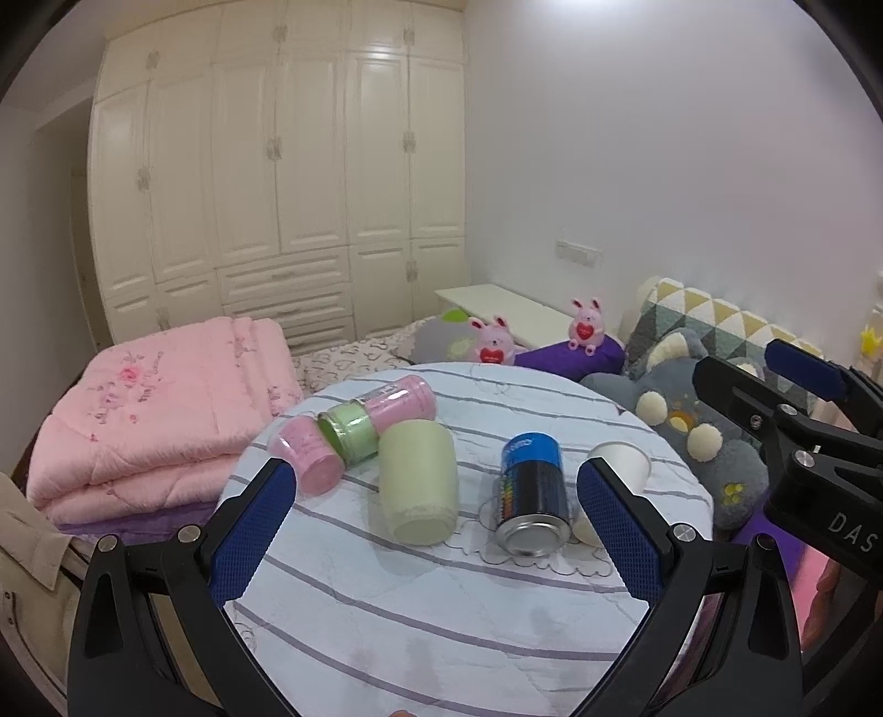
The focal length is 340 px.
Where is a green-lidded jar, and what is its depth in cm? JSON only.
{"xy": [347, 427], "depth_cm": 34.1}
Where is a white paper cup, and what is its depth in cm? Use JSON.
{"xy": [627, 459], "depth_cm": 26.9}
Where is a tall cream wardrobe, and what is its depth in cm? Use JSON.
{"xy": [277, 150], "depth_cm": 141.0}
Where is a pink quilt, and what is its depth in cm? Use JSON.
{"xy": [154, 427], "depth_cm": 60.2}
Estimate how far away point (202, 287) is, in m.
1.523
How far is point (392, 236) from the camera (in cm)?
192.9
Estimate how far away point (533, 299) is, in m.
1.706
